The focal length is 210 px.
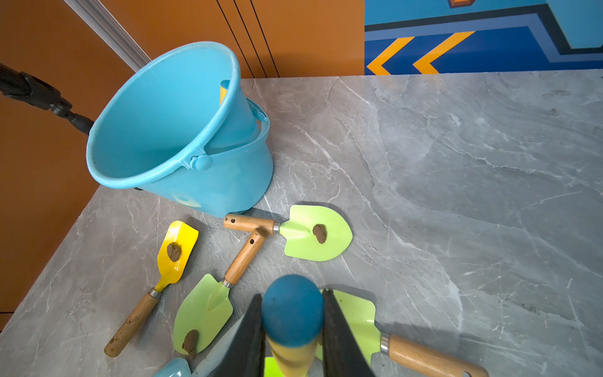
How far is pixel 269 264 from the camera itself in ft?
1.028

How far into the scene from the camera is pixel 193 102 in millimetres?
351

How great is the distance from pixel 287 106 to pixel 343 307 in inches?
13.98

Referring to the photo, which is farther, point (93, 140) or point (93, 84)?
point (93, 84)

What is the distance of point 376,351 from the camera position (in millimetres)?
230

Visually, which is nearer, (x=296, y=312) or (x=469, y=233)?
(x=296, y=312)

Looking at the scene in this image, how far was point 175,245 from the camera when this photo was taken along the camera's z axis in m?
0.359

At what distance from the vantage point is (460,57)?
0.362 metres

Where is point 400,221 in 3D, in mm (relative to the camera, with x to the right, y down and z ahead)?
(143, 47, 287)

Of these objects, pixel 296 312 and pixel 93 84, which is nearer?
pixel 296 312

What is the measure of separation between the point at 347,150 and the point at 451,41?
9.31 inches

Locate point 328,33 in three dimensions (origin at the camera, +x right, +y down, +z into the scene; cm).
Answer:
(6.2, -26.3, 39.6)

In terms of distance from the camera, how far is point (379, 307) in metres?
0.253

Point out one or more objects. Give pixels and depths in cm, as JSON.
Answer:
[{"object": "grey marble table", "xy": [456, 163], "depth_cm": 29.9}, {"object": "light-green hand trowel", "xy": [360, 315], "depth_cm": 24.9}]

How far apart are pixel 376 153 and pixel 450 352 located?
0.244 m

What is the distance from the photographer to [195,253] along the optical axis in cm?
35.8

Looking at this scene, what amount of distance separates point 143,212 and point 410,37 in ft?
1.932

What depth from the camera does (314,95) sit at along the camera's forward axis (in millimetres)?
439
